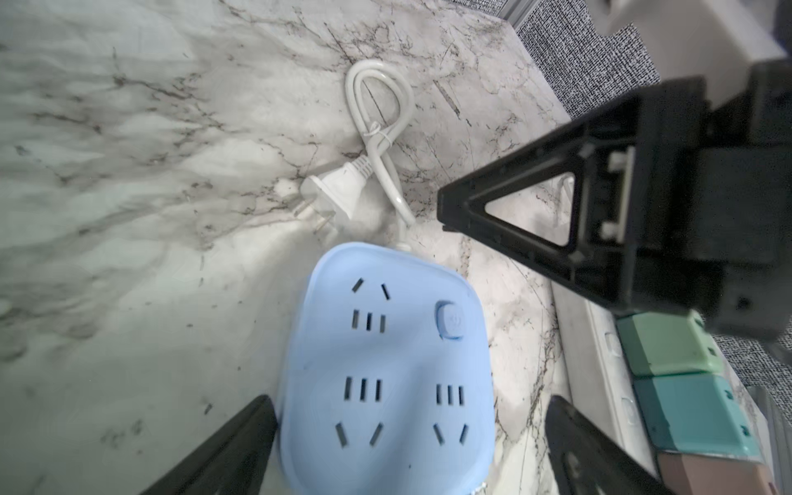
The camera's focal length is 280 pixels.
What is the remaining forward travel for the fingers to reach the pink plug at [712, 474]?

0.025 meters

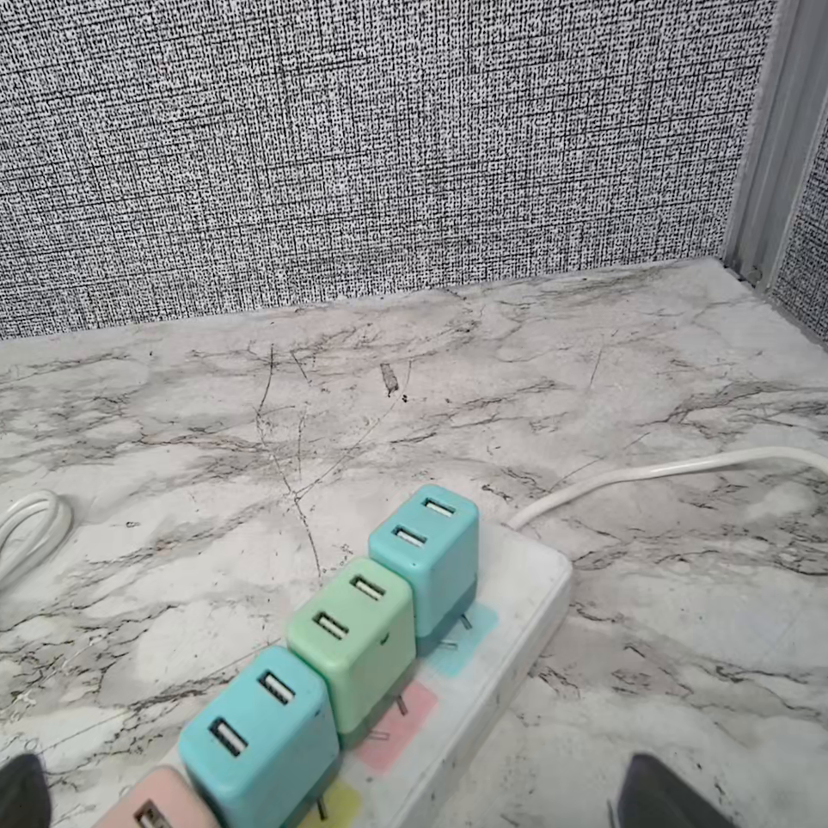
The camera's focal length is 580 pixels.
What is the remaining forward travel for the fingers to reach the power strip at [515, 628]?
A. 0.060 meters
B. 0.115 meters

B.

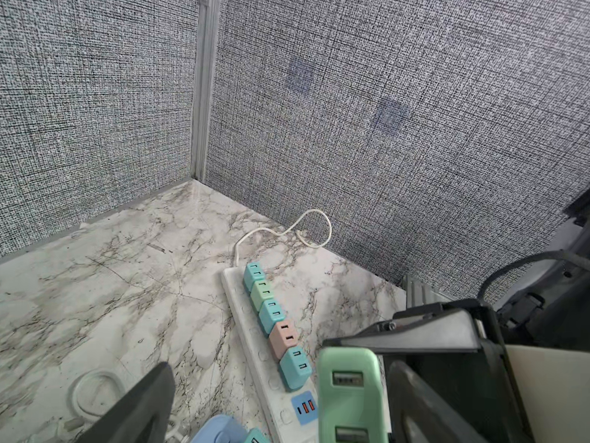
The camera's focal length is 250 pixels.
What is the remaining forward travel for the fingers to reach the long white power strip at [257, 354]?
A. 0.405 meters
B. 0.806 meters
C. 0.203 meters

C.

